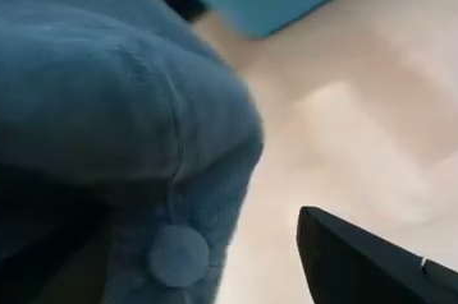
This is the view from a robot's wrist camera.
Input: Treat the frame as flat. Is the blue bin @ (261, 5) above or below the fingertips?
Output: Above.
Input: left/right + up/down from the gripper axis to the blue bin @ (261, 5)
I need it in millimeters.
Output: 87 mm to the right and 52 mm up.
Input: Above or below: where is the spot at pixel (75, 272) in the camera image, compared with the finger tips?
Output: Below.
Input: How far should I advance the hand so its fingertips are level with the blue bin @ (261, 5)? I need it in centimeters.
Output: 37.7 cm.
